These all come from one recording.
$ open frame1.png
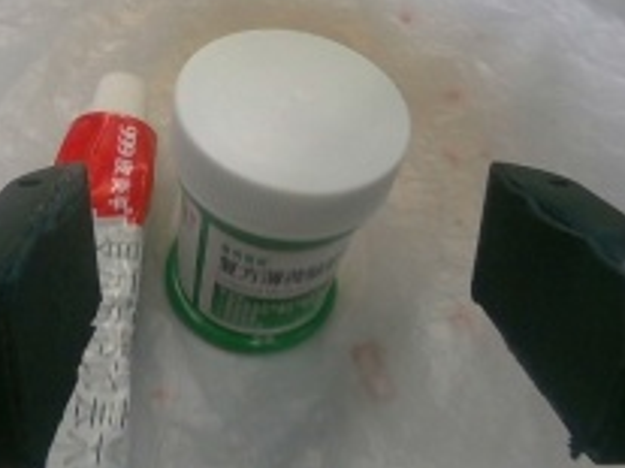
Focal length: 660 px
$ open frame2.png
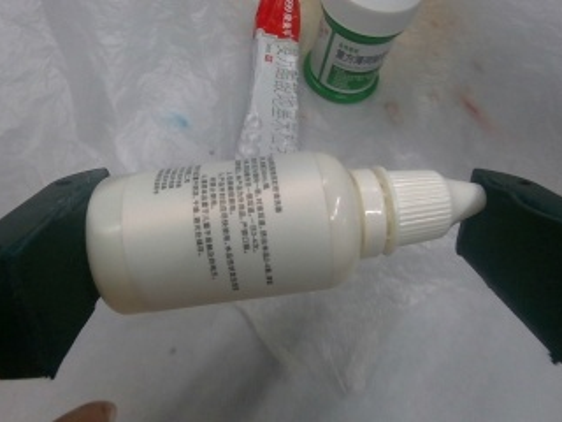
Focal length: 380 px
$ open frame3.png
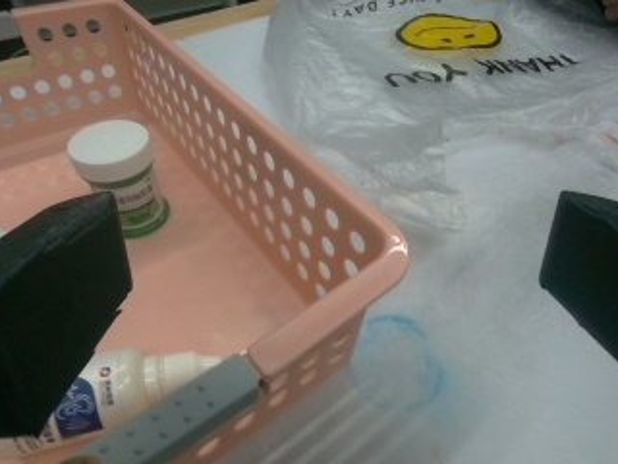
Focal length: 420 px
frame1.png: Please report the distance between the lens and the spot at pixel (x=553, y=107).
Roughly 21.6 centimetres from the viewpoint.

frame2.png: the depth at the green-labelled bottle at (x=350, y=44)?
That's 16.0 centimetres.

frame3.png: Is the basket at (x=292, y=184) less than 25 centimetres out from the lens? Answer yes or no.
Yes

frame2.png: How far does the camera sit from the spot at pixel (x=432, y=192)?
It's 7.7 centimetres away.

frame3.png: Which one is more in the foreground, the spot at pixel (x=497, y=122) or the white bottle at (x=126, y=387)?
The white bottle at (x=126, y=387) is closer to the camera.

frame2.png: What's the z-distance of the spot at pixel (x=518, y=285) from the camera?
Around 7.0 centimetres.

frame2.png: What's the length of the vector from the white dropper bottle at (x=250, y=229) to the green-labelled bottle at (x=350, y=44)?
Around 12.3 centimetres.

